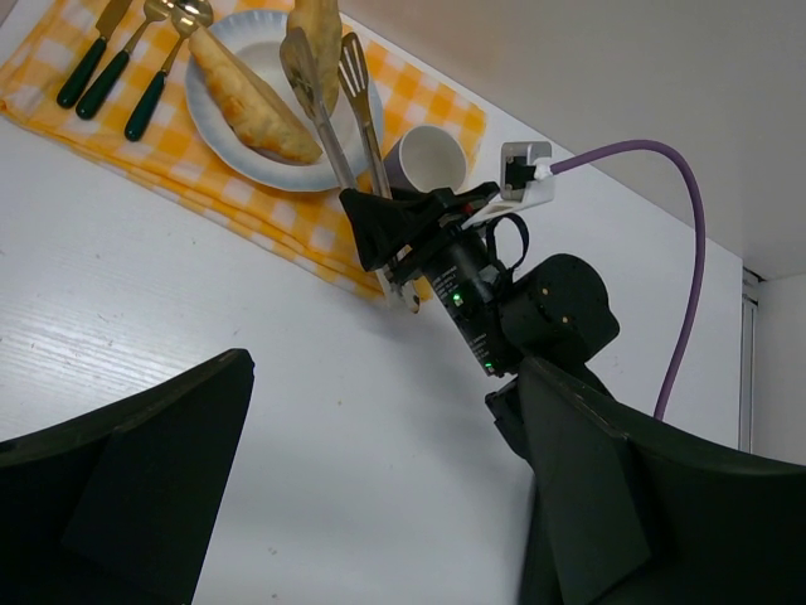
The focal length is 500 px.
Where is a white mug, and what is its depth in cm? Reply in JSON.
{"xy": [426, 160], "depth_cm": 55.3}
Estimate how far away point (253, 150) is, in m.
0.50
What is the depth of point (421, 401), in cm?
56.8
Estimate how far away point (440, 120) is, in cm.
62.9
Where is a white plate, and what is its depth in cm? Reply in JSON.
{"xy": [253, 34], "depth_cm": 51.9}
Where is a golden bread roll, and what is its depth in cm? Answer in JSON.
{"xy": [261, 120], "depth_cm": 46.2}
